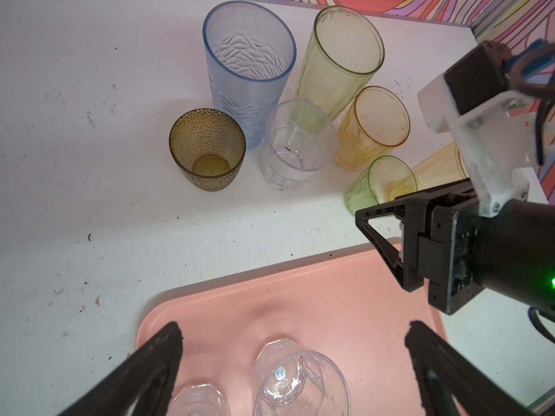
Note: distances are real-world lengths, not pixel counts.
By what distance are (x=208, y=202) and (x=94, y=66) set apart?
0.221m

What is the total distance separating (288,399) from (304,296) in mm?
105

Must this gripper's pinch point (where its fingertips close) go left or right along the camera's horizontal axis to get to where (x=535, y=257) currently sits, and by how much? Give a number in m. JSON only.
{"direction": "right", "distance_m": 0.128}

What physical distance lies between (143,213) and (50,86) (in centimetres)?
18.3

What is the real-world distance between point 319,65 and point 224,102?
104mm

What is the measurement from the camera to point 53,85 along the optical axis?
0.987ft

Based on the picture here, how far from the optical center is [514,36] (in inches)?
20.32

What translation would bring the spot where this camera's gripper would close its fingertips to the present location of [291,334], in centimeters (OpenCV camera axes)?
(1.1, 9.4, 19.2)

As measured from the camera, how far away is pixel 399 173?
0.308 m

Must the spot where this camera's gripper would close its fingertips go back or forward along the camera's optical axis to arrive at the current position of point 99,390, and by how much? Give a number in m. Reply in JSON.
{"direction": "back", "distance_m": 0.026}

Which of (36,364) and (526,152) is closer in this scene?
(526,152)

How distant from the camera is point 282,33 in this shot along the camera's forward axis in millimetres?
224

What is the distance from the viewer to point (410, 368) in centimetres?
30.7

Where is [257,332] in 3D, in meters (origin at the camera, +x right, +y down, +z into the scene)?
(-0.023, 0.137, 0.279)

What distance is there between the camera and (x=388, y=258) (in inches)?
7.21

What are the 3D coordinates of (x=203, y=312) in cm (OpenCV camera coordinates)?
(-8.2, 11.0, 27.3)

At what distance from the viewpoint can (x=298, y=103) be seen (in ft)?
0.875

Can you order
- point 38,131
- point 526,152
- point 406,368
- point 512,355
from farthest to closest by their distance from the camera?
1. point 512,355
2. point 406,368
3. point 38,131
4. point 526,152

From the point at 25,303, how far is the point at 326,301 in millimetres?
315

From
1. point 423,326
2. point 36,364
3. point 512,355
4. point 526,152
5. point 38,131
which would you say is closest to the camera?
point 423,326

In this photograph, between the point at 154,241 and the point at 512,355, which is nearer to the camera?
the point at 154,241

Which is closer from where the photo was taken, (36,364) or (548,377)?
(36,364)

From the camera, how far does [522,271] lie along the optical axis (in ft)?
0.383

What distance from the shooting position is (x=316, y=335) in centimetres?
29.2

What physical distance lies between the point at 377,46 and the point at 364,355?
13.82 inches

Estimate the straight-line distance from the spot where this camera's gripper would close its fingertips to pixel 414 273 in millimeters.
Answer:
110

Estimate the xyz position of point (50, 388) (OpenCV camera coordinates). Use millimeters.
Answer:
(-209, 156, 236)
